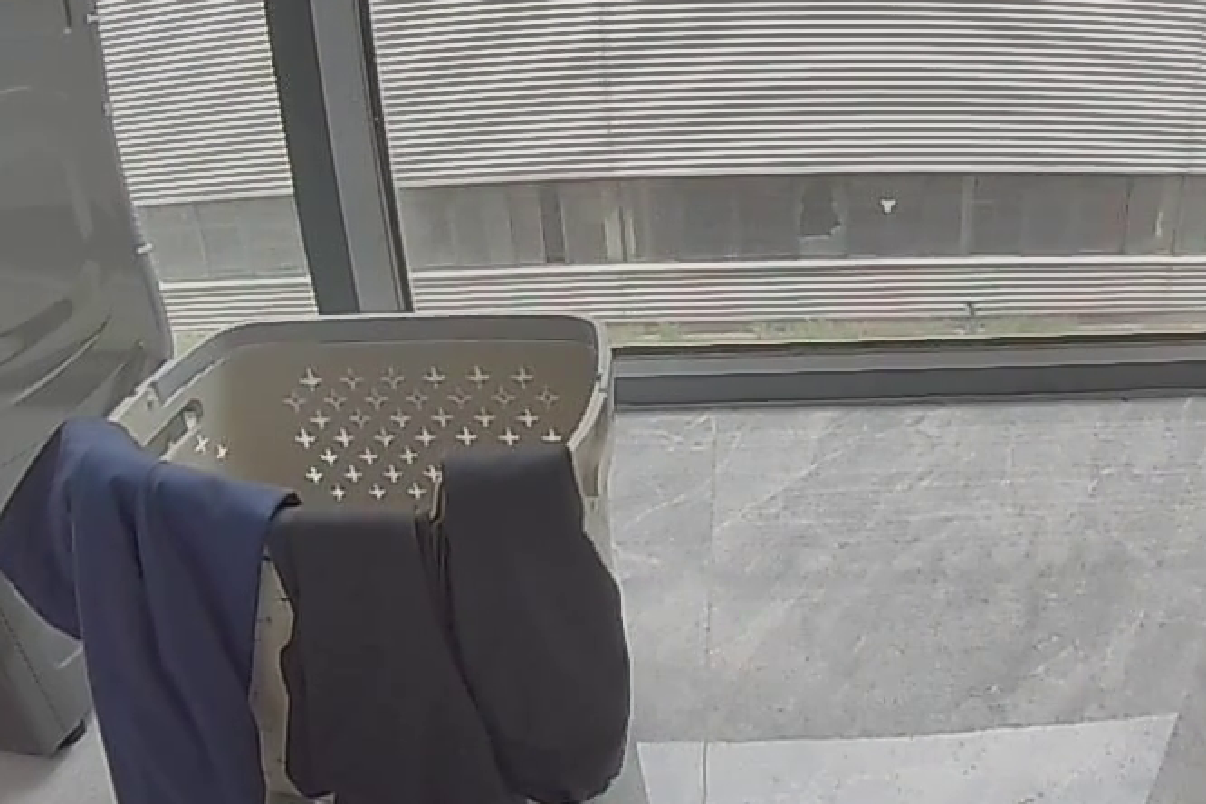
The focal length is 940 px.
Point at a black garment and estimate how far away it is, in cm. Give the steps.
Pixel: (540, 634)
Opposite edges: (450, 639), (622, 612)
Span in pixels = sqrt((622 - 450)**2 + (639 - 612)**2) = 174 px
True span ~ 11.1 cm
Depth = focal length * true span / span in pixels = 940 * 11.1 / 174 = 60.0 cm
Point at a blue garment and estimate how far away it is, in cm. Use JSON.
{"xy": [129, 547], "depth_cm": 54.5}
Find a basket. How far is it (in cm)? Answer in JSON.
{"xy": [346, 411], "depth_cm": 81.6}
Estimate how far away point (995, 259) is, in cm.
136.7
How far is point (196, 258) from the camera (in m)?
1.312
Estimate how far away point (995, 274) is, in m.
1.378
